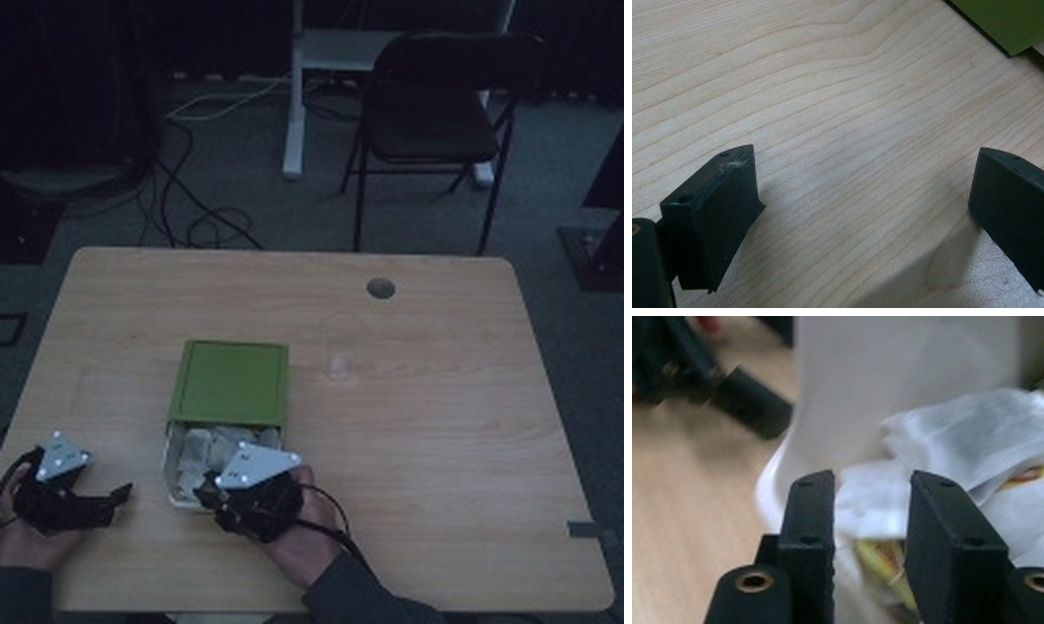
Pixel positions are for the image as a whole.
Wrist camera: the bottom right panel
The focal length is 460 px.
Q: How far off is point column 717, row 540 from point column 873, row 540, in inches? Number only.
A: 3.2
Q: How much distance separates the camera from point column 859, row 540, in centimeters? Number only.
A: 14.2
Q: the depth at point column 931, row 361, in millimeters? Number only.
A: 142
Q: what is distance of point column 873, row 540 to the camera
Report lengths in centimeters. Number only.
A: 14.2
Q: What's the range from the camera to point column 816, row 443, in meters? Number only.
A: 0.144
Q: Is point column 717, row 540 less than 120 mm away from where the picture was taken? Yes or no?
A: no
